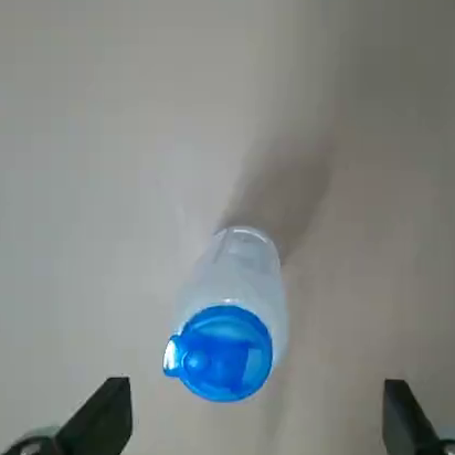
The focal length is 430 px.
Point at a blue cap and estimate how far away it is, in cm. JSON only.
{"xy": [220, 353], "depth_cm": 26.8}
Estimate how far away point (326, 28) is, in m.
0.451
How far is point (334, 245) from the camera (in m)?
0.501
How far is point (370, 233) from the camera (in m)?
0.501
